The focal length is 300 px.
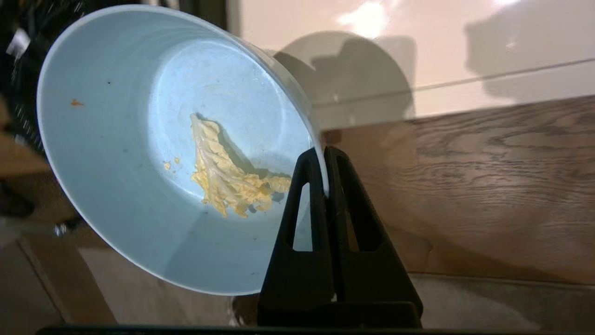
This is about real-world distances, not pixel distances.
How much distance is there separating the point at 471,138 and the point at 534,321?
1.419ft

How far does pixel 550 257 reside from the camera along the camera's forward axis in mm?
594

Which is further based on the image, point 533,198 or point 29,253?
point 29,253

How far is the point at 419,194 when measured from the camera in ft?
2.140

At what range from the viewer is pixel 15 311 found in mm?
1559

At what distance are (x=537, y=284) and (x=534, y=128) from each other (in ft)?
1.102

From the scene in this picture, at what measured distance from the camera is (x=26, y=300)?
1595 millimetres

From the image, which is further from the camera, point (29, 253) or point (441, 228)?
point (29, 253)

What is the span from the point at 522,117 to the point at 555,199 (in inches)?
6.77

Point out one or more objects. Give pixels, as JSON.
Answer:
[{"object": "pale yellow cabbage leaf", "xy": [227, 179]}, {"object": "dish", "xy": [161, 138]}]

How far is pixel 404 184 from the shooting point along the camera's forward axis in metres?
0.658

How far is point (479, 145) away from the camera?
1.868 ft

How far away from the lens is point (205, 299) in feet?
3.656

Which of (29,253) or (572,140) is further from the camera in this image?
(29,253)

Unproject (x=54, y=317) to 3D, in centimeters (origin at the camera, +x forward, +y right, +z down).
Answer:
(169.6, -139.8, 84.7)

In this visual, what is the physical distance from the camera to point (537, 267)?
0.610 metres

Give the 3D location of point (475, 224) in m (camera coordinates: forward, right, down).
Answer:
(0.627, 0.372, 0.116)

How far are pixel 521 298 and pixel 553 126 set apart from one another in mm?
376
